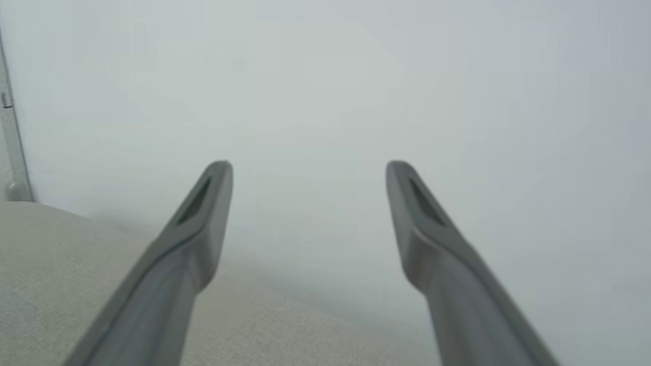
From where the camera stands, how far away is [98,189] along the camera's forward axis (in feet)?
2.77

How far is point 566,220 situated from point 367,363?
0.28 m

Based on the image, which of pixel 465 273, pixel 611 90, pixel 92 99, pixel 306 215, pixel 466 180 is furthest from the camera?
pixel 92 99

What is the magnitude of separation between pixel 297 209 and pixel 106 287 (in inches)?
11.28

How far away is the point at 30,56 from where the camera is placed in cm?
81.0

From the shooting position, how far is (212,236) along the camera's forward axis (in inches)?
3.41

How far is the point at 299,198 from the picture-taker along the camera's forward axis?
62.0cm

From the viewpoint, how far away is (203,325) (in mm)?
421

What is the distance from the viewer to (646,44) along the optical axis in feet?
1.28

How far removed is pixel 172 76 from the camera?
2.144ft

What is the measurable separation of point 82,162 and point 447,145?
0.78 m

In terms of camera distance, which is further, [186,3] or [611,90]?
[186,3]

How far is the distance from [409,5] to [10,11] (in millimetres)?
892

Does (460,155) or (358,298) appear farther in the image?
(358,298)

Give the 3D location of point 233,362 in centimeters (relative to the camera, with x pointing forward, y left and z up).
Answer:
(38.3, 8.9, -17.1)

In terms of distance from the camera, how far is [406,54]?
48.6 centimetres

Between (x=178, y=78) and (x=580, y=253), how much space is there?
639 mm

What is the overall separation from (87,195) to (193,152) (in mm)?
368

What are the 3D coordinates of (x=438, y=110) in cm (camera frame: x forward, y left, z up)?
(49.2, -14.2, 9.2)

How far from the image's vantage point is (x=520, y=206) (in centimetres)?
49.0

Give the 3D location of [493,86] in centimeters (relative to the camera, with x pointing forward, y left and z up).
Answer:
(45.9, -19.7, 11.5)

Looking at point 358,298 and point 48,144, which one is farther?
point 48,144

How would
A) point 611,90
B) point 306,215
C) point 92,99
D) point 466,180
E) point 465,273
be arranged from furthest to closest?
point 92,99, point 306,215, point 466,180, point 611,90, point 465,273
